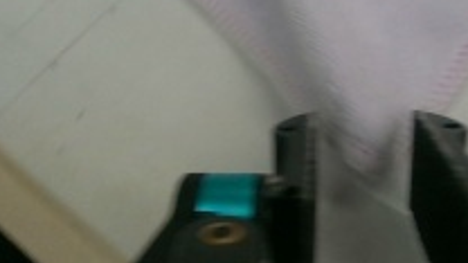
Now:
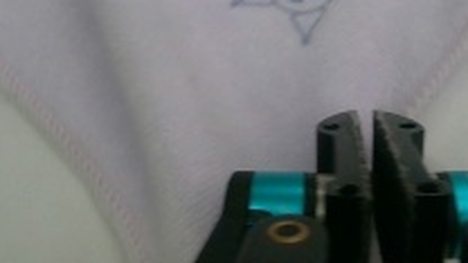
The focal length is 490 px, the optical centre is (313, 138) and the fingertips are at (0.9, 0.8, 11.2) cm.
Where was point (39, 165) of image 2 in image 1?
[174, 34]
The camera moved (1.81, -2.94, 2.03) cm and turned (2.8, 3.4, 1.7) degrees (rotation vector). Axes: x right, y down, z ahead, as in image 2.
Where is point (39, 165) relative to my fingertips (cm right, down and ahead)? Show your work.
Match in image 1: (174, 34)
Lens distortion: small
Corrected for the turn = (174, 34) rotated by (-2.8, -3.4, -1.7) degrees = (141, 62)
Disparity in y = 62 - 165 = -103 px
Pixels from centre = 62 - 138 = -76 px
Depth = (focal length × move down - pixels from centre × move ahead) / disparity = (490 × (-2.94) - (-76) × 2.03) / (-103) = (-1440.6 - (-154.28)) / (-103) = -1286.32 / (-103) = 12.5 cm
Right of the camera = (x - centre x) × depth / focal length = (39 - 313) × 12.5 / 490 = -7.0 cm
Down from the camera = (y - centre y) × depth / focal length = (165 - 138) × 12.5 / 490 = 0.7 cm
Offset = (right, down, depth) - fingertips = (-7.0, 0.7, 12.5) - (0.9, 0.8, 11.2) = (-7.9, -0.1, 1.3) cm
Between the fingers? no
